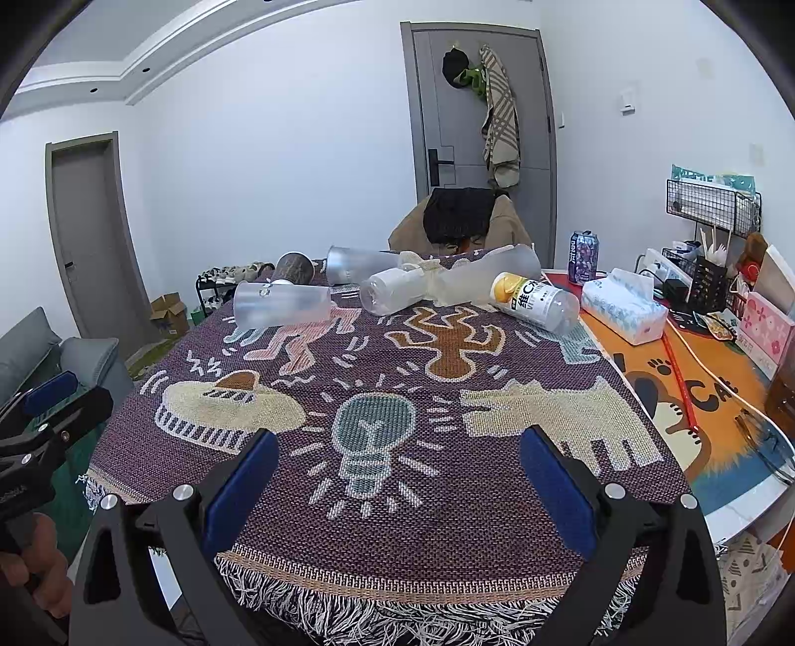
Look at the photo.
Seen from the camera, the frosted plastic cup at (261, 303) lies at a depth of 0.45 meters.
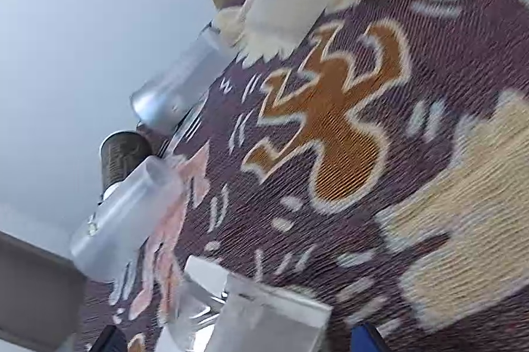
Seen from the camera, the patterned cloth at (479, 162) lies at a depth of 0.13 meters.
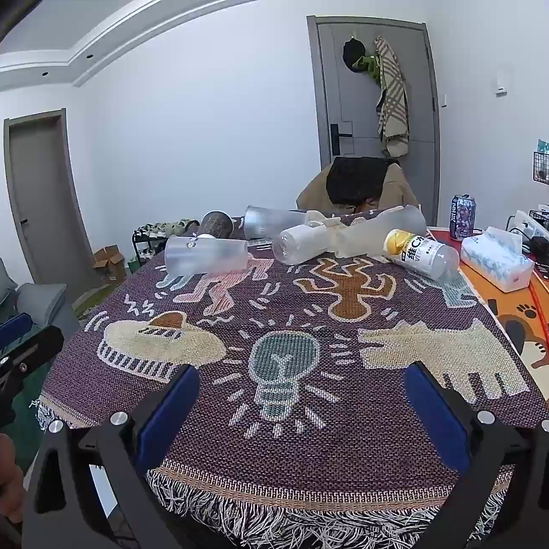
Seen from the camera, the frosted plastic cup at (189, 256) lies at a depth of 0.46 meters.
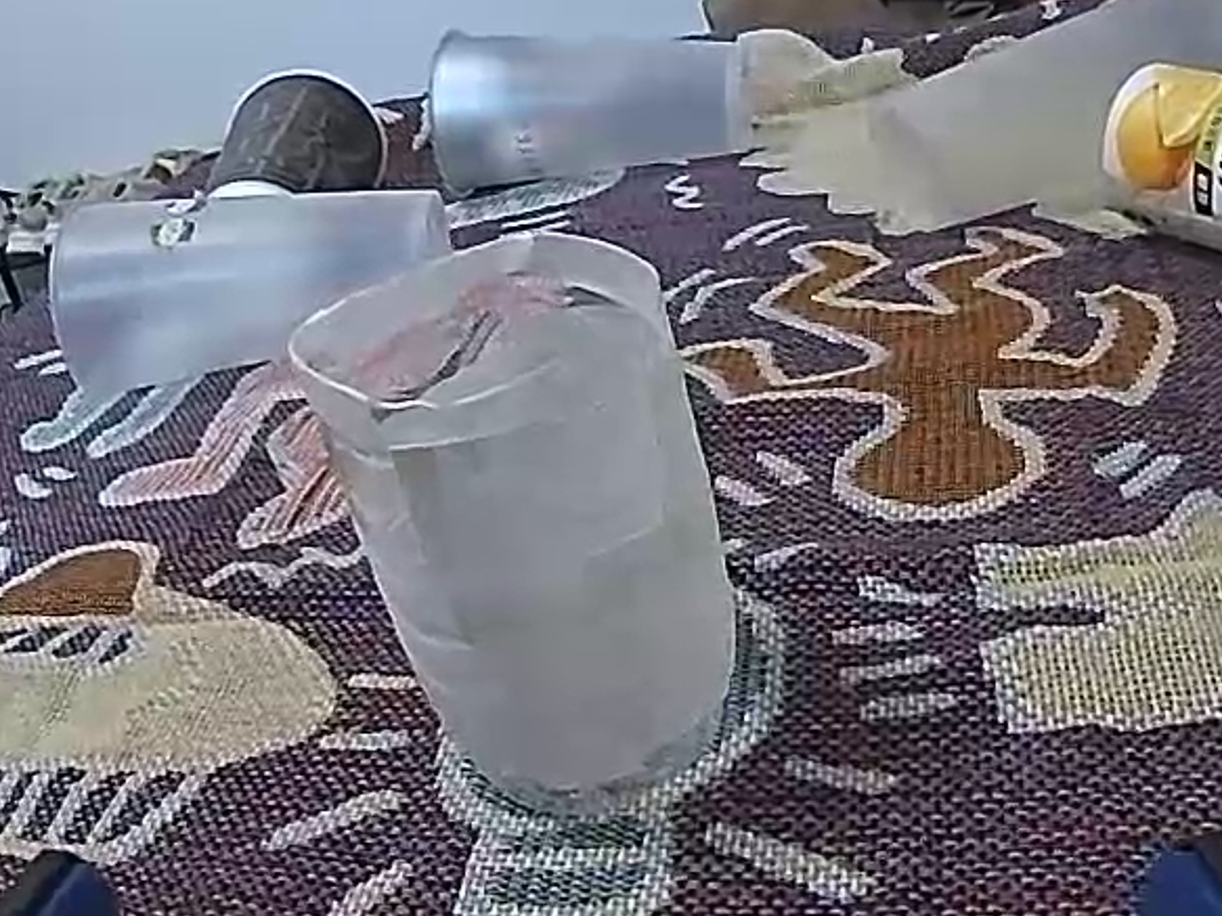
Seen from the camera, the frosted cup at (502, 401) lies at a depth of 0.21 meters.
